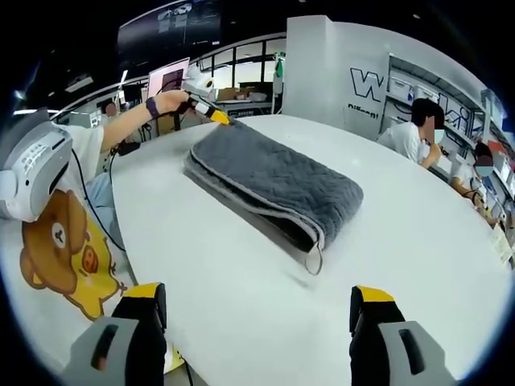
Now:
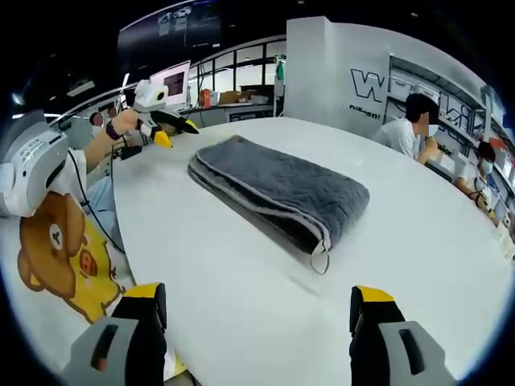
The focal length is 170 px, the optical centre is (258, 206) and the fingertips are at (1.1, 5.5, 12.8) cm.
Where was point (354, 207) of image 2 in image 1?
[348, 207]
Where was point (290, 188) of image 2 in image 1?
[285, 189]
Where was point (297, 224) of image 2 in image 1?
[293, 225]
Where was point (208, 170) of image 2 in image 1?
[203, 170]
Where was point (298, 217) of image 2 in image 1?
[295, 218]
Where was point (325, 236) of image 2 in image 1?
[320, 237]
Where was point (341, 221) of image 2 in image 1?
[336, 222]
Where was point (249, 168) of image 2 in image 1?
[244, 168]
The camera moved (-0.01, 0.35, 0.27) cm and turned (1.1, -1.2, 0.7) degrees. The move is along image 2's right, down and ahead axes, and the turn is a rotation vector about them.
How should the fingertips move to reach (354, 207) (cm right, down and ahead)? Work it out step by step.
Match in image 1: (348, 207)
Lens distortion: too large to triangulate
Estimated depth ≈ 20.4 cm
Right of the camera ≈ 12.9 cm
Down from the camera ≈ 0.1 cm
From the fingertips = (right, down, depth) − fingertips = (12.9, 0.1, 20.4) − (1.1, 5.5, 12.8) = (11.8, -5.4, 7.6) cm
If I closed now, would that point be between the fingertips? no
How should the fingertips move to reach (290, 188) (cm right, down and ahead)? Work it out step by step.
Match in image 1: (285, 189)
Lens distortion: small
Without the rotation = (285, 189) rotated by (-1.1, 1.2, -0.7) degrees = (288, 192)
Disparity in y = 192 − 188 = 4 px, too small to triangulate
Estimated depth ≈ 24.6 cm
Right of the camera = (x − centre x) × depth / focal length = (290 − 258) × 24.6 / 170 = 4.6 cm
Down from the camera = (y − centre y) × depth / focal length = (188 − 206) × 24.6 / 170 = -2.6 cm
From the fingertips = (right, down, depth) − fingertips = (4.6, -2.6, 24.6) − (1.1, 5.5, 12.8) = (3.5, -8.1, 11.8) cm
If I closed now, would that point be between the fingertips? no
